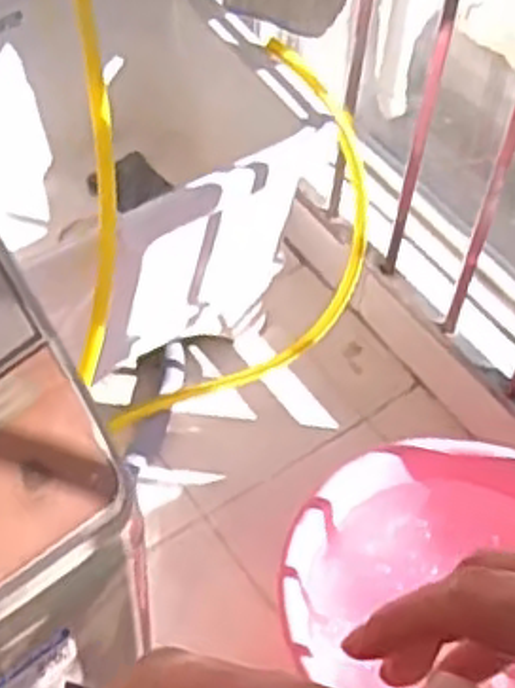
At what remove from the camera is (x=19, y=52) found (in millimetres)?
1428

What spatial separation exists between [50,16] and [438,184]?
77.7 cm

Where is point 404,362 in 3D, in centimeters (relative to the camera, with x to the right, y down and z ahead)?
(23.1, 3.1, 170.4)

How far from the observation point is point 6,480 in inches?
22.42

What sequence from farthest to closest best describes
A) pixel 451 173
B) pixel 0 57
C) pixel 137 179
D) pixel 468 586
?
pixel 451 173, pixel 137 179, pixel 0 57, pixel 468 586

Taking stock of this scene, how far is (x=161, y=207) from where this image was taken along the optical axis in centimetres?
130.9

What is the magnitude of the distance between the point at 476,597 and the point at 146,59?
138.6 cm

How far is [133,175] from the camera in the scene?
1.634 m

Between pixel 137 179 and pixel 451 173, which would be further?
pixel 451 173

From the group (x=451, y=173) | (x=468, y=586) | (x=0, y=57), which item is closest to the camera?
(x=468, y=586)

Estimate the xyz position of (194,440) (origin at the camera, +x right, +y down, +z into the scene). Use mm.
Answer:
(-97, 148, 1623)

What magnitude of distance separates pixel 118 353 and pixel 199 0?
517mm

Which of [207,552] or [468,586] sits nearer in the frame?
[468,586]

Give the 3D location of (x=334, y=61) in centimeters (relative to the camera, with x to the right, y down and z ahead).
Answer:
(11.6, -43.0, 164.6)

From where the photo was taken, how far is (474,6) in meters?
2.003

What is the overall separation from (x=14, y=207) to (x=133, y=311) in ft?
0.909

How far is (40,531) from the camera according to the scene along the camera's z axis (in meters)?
0.574

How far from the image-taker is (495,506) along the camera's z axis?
1.455 meters

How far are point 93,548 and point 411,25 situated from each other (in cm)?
149.8

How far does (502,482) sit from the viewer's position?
1.453 m

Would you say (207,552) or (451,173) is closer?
(207,552)

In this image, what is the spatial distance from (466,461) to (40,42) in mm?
807

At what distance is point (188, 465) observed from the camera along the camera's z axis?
159.0cm
